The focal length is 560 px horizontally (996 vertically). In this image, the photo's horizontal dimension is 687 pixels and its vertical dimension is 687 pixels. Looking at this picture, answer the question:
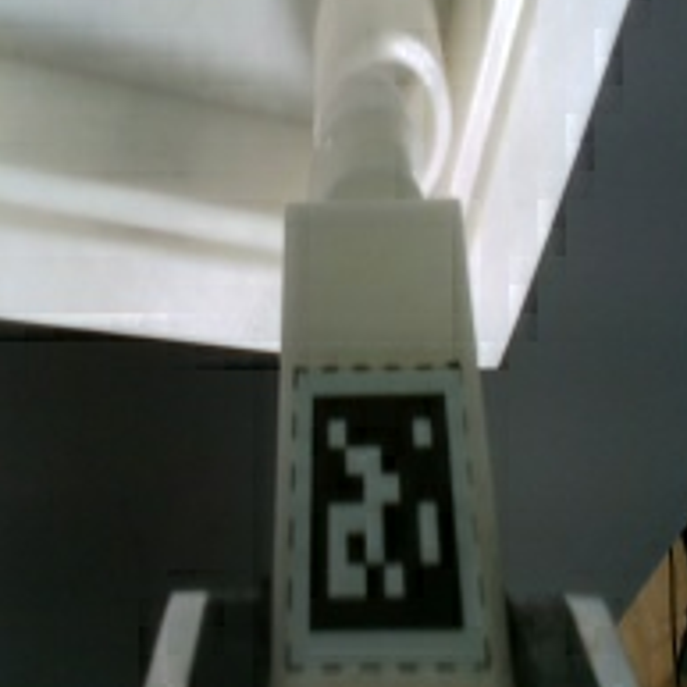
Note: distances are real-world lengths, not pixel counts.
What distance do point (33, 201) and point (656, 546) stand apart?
0.959 feet

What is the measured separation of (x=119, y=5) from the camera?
14.7 cm

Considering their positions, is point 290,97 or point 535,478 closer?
point 290,97

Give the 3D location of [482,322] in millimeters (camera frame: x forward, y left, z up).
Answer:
(166, -41, 4)

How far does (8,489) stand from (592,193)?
239mm

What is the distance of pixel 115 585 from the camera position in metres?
0.279

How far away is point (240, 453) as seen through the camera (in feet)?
0.777

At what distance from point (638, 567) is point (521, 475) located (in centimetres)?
9.4

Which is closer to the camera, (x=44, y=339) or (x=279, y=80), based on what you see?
(x=279, y=80)

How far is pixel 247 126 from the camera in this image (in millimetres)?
158

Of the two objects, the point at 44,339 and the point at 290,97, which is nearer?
the point at 290,97

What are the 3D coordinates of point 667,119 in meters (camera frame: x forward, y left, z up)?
(0.175, -0.100, 0.039)

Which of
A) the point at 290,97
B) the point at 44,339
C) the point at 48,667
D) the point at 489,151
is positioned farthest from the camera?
the point at 48,667

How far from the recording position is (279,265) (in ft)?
0.504

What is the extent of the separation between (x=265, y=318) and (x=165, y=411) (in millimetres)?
79

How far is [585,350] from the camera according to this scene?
8.66 inches

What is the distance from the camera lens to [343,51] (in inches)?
4.81

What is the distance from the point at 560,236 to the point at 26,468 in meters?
0.215

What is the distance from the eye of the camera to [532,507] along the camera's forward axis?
26.8 centimetres

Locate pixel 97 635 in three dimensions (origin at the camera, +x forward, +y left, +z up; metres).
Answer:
(0.302, 0.131, -0.087)

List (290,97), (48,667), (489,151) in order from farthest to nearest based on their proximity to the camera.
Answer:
(48,667), (290,97), (489,151)

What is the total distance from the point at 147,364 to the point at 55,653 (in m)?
0.157

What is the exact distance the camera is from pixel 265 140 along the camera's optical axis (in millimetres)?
158
